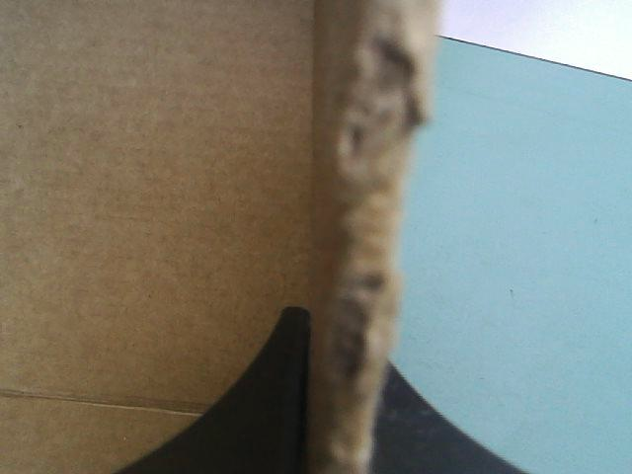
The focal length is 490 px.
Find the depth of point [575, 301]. 35.3 centimetres.
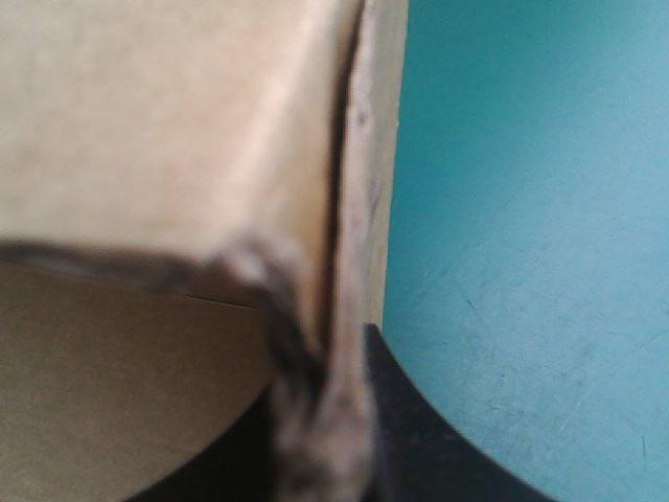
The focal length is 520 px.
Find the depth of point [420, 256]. 23.4 centimetres.
